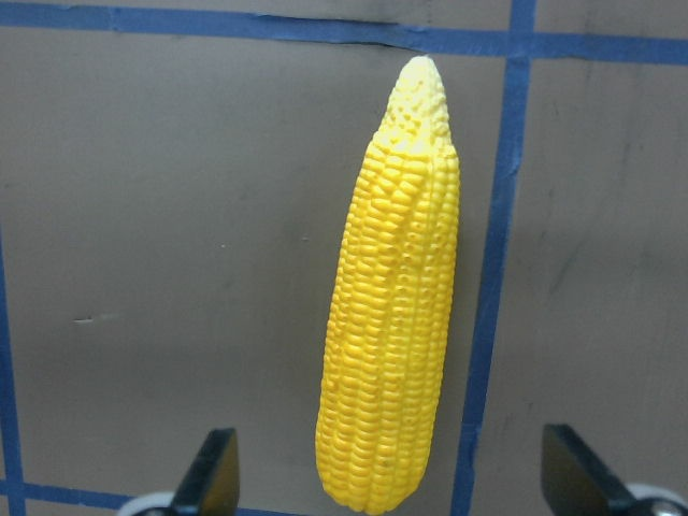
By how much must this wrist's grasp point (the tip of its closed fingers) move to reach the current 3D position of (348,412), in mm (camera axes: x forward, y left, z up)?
(35, 12, -3)

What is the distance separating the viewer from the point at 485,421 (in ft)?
0.794

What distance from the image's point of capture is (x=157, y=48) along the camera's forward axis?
21.6cm

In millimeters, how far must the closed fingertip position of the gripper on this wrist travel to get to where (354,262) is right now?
65

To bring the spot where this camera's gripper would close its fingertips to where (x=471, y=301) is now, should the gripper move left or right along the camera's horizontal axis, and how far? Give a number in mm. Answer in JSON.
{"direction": "right", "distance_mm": 45}

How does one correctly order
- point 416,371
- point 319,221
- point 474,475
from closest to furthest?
point 416,371, point 319,221, point 474,475

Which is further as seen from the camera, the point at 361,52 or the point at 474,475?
the point at 474,475

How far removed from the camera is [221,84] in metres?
0.217

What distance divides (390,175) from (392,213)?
1.4cm

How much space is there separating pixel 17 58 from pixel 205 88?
0.285ft

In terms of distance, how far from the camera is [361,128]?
217mm

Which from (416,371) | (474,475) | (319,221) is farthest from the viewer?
(474,475)

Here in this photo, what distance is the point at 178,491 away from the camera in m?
0.113

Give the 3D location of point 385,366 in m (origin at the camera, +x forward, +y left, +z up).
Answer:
(0.190, -0.014, -0.042)

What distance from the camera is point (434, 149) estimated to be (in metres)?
0.183

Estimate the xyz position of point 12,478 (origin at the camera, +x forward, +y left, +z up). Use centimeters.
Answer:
(26.8, 18.3, -12.1)

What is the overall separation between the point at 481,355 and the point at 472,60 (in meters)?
0.132

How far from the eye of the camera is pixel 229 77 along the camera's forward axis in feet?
0.711

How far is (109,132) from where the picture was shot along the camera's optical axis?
22.5 cm

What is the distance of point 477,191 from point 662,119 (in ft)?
0.265

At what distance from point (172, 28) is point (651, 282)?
0.239 m

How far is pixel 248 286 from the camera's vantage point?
23.6cm

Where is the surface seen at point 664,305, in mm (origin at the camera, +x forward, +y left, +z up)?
(224, -143, -22)

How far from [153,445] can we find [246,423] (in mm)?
52

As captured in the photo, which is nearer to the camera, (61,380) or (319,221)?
(319,221)

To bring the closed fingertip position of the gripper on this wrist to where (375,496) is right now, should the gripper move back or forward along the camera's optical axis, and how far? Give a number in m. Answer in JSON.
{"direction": "forward", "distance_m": 0.040}

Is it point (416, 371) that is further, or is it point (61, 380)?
point (61, 380)
